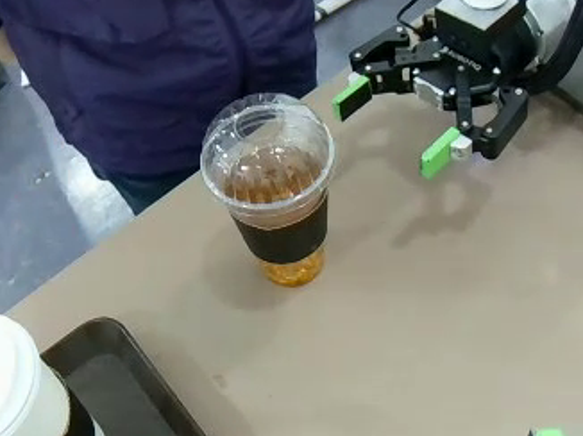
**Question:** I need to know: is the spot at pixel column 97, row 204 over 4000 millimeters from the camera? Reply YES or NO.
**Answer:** NO

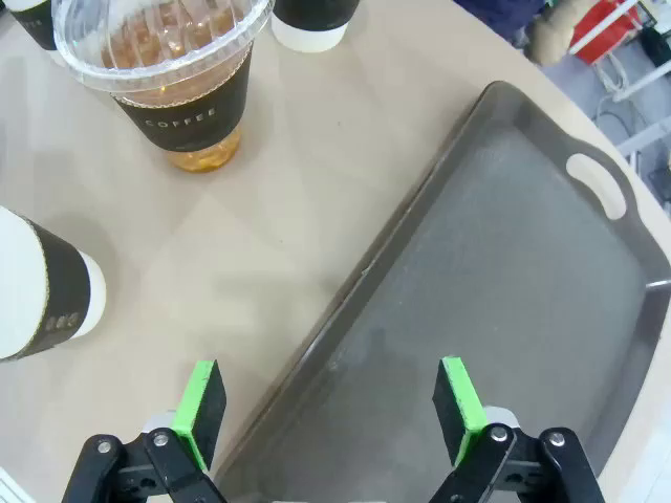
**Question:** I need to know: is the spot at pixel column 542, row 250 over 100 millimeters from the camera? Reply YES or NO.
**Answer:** YES

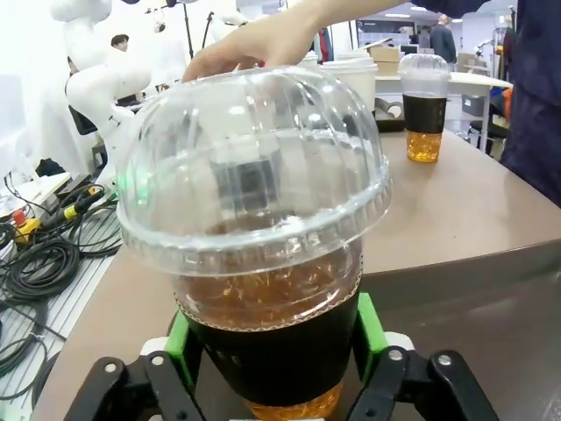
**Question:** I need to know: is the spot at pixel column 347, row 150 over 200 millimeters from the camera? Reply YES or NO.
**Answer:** NO

